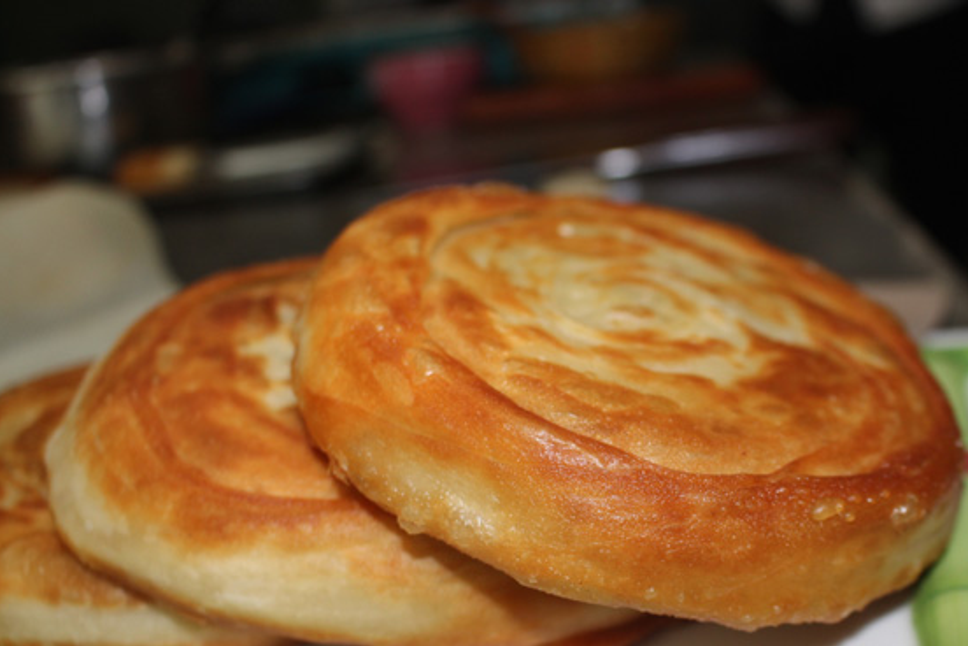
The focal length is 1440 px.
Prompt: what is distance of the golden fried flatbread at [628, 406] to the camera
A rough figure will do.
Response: 11 inches.

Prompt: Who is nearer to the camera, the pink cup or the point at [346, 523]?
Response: The point at [346, 523].

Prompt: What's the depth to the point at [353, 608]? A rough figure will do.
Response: 11 inches.

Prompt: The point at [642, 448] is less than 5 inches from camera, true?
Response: No.

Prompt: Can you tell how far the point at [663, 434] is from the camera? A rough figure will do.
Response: 11 inches.

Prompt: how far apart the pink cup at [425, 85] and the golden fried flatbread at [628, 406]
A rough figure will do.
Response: 28 inches.

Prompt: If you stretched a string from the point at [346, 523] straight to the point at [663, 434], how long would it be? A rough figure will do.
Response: 3 inches.

